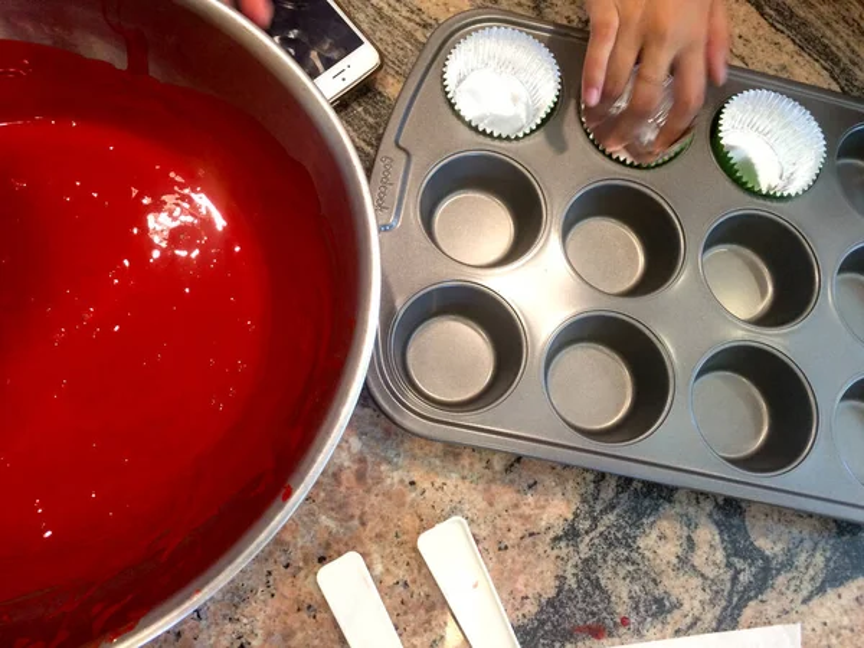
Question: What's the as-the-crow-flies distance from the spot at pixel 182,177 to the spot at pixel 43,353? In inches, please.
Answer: 4.0 in

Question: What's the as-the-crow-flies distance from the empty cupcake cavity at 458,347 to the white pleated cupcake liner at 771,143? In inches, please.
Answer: 8.3 in

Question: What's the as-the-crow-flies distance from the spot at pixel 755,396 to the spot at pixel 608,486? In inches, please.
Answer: 4.4 in

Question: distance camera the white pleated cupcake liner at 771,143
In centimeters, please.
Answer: 58.3 cm

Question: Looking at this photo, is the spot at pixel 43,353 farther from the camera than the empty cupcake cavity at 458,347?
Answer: No

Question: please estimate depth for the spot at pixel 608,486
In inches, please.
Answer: 20.6 in

